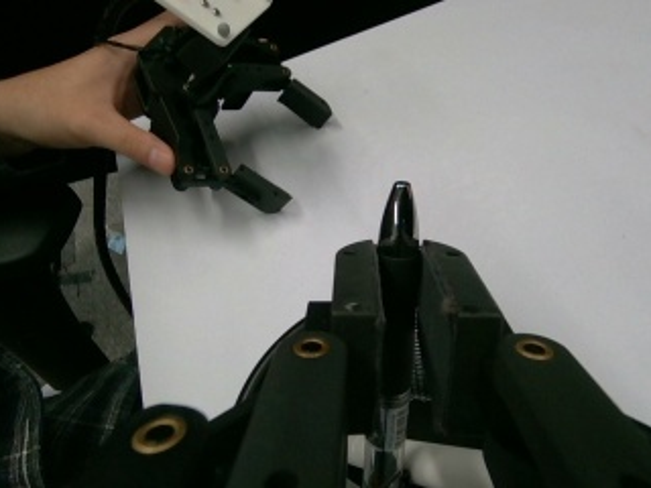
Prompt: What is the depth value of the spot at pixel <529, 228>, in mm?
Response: 259 mm

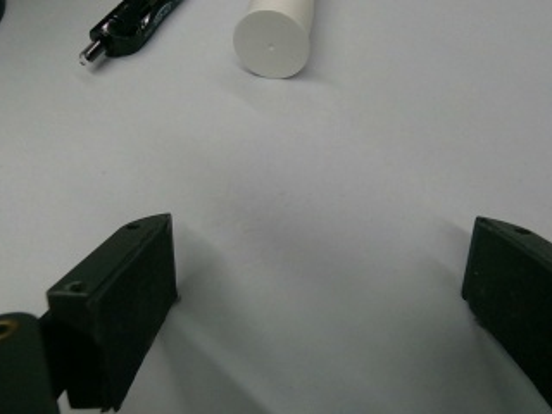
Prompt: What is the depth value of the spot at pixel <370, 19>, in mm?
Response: 156 mm

